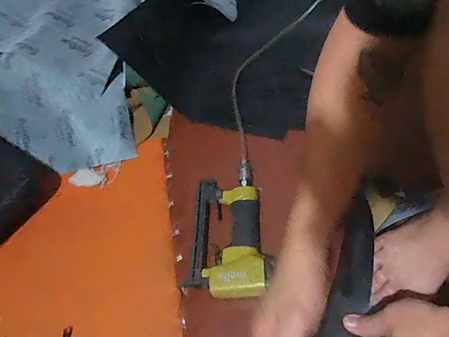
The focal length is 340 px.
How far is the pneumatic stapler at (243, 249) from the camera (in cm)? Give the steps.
Opposite edges: (247, 161), (224, 299)
Real size ≈ 22.9 cm
Size in the image = √((247 - 224)² + (299 - 161)²) = 140 px
Depth = focal length · real size / size in the image = 340 · 22.9 / 140 = 55.6 cm
